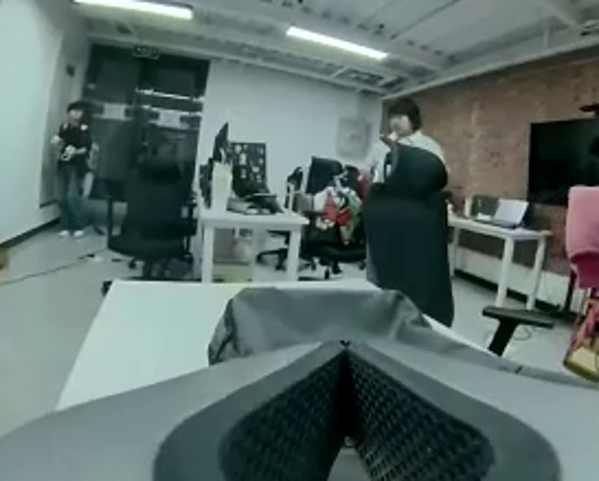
Prompt: Estimate how far from the lens the point at <240, 130> is. Use feet.
Response: Close to 16.2 feet.

Prompt: The point at <356, 200> closer than 20 feet to the lens? (Y/N)
Response: Y

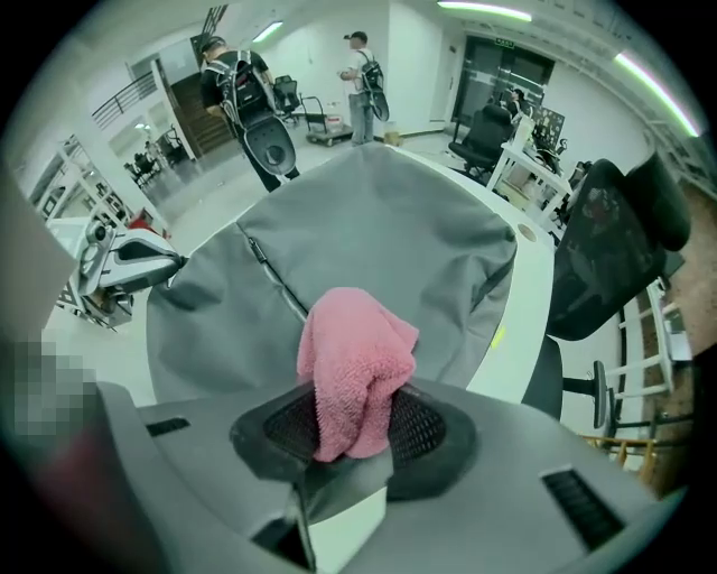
Prompt: Estimate how far from the lens the point at <296, 281> is. Use feet.
Response: Close to 0.6 feet.

Prompt: The point at <448, 176> closer than 2 feet to the lens? (Y/N)
Response: Y

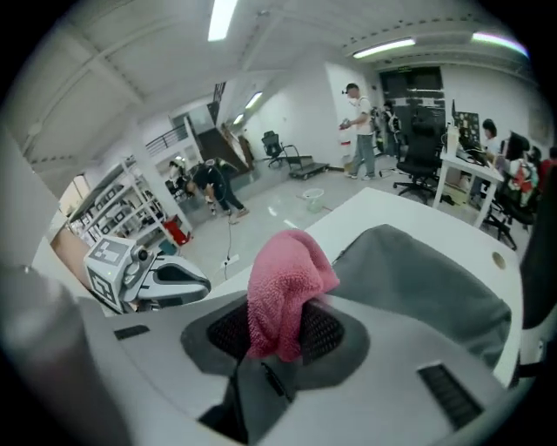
Prompt: Estimate how far from the lens the point at <297, 183> is. Use feet.
Response: Close to 9.7 feet.

Prompt: The point at <383, 210> closer than 0.8 feet to the lens? (Y/N)
Response: N

